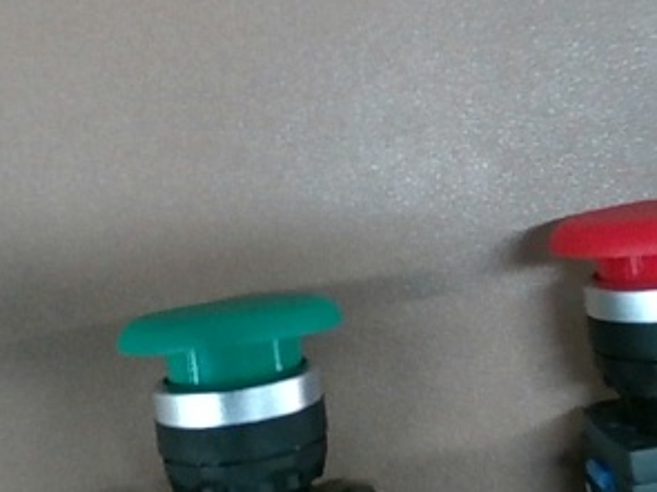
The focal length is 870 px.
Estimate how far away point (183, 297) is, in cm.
16.9
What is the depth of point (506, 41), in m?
0.17
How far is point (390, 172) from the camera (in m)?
0.17
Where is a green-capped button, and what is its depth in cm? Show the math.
Position in the image: (232, 343)
Opposite edges: (224, 301), (239, 387)
Span in the image = √((239 - 224)² + (387 - 301)²) = 87 px
Real span ≈ 1.5 cm
Depth = focal length · real span / span in the image = 870 · 1.5 / 87 = 15.0 cm
